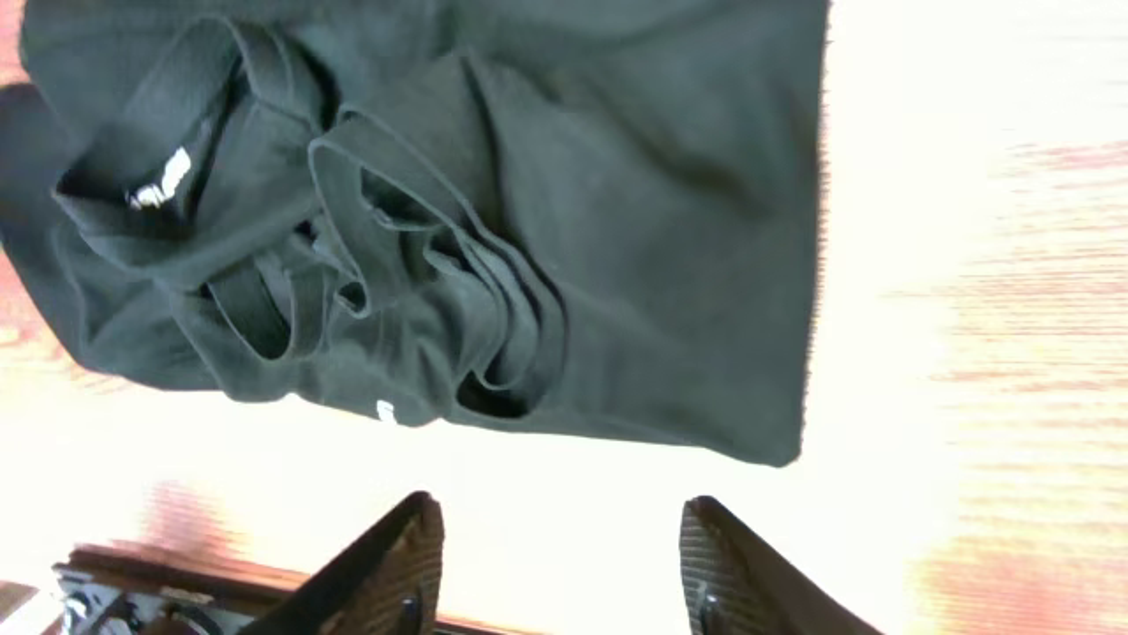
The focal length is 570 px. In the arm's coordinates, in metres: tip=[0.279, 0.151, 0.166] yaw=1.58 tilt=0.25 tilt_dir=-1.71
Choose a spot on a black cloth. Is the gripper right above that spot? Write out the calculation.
Black cloth: at (471, 230)
Spot straight below the gripper: (652, 267)
Error right in the picture: about -0.065 m
Error up in the picture: about 0.018 m
Picture right, in the arm's axes = (cos(yaw), sin(yaw)) = (cos(1.58), sin(1.58)) = (-0.009, 1.000)
Picture up, in the arm's axes = (-sin(yaw), cos(yaw)) = (-1.000, -0.009)
Move = error right * picture right + error up * picture up = -0.065 * (-0.009, 1.000) + 0.018 * (-1.000, -0.009) = (-0.017, -0.065) m
Goal = tip + move = (0.279, 0.151) + (-0.017, -0.065) = (0.262, 0.086) m
Length of the move = sqrt((-0.017)^2 + (-0.065)^2) = 0.067 m
Lined up (within 0.02 m)? 0.067 >= 0.02, so no
